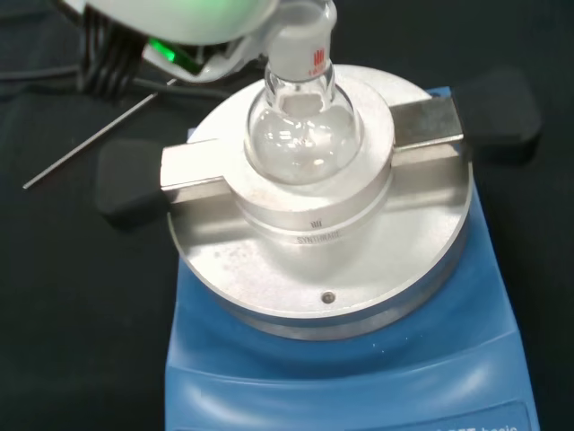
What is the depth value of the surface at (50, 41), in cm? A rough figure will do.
Looks like 50 cm.
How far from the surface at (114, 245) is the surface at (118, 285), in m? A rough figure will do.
Just about 0.03 m.
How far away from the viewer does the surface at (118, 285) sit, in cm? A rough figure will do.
Around 35 cm.
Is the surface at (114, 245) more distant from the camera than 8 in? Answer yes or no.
yes
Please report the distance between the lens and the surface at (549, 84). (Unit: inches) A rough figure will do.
Estimated at 15 in.
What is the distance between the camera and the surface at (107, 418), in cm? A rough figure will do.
31 cm.
